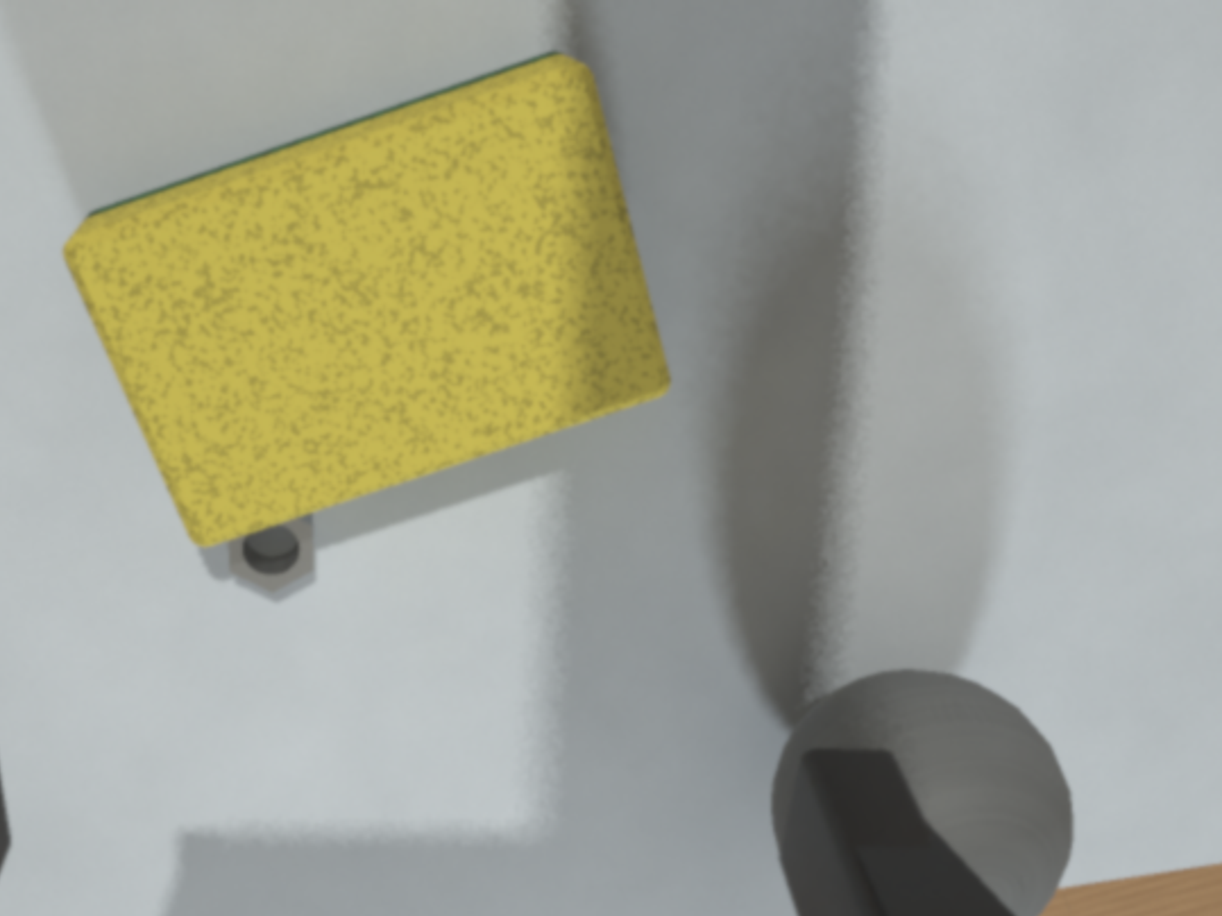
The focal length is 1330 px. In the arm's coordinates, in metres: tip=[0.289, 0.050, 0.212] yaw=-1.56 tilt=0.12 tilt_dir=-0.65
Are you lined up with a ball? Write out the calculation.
Ball: pixel (955, 774)
Going straight down, the gripper lands at: (359, 384)
Offset right in the picture ≈ 0.107 m
Offset up in the picture ≈ -0.066 m
Picture right, in the arm's axes = (cos(yaw), sin(yaw)) = (cos(-1.56), sin(-1.56)) = (0.011, -1.000)
Picture up, in the arm's axes = (-sin(yaw), cos(yaw)) = (1.000, 0.011)
Move = offset right · picture right + offset up · picture up = 0.107 · (0.011, -1.000) + (-0.066) · (1.000, 0.011) = (-0.065, -0.108) m
Target = tip + move = (0.289, 0.050) + (-0.065, -0.108) = (0.224, -0.058) m
Length of the move = √((-0.065)² + (-0.108)²) = 0.126 m
Lined up (within 0.02 m)? 0.126 ≥ 0.02, so no
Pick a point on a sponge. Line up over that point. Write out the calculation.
Sponge: pixel (375, 300)
Going straight down, the gripper lands at: (359, 384)
Offset right in the picture ≈ 0.003 m
Offset up in the picture ≈ 0.014 m
Picture right, in the arm's axes = (cos(yaw), sin(yaw)) = (cos(-1.56), sin(-1.56)) = (0.011, -1.000)
Picture up, in the arm's axes = (-sin(yaw), cos(yaw)) = (1.000, 0.011)
Move = offset right · picture right + offset up · picture up = 0.003 · (0.011, -1.000) + 0.014 · (1.000, 0.011) = (0.014, -0.003) m
Target = tip + move = (0.289, 0.050) + (0.014, -0.003) = (0.303, 0.047) m
Length of the move = √(0.014² + (-0.003)²) = 0.014 m
Already lined up (within 0.02 m)? 0.014 < 0.02, so yes
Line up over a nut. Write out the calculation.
Nut: pixel (275, 565)
Going straight down, the gripper lands at: (359, 384)
Offset right in the picture ≈ -0.015 m
Offset up in the picture ≈ -0.044 m
Picture right, in the arm's axes = (cos(yaw), sin(yaw)) = (cos(-1.56), sin(-1.56)) = (0.011, -1.000)
Picture up, in the arm's axes = (-sin(yaw), cos(yaw)) = (1.000, 0.011)
Move = offset right · picture right + offset up · picture up = -0.015 · (0.011, -1.000) + (-0.044) · (1.000, 0.011) = (-0.044, 0.015) m
Target = tip + move = (0.289, 0.050) + (-0.044, 0.015) = (0.245, 0.065) m
Length of the move = √((-0.044)² + 0.015²) = 0.046 m
Already lined up (within 0.02 m)? 0.046 ≥ 0.02, so no
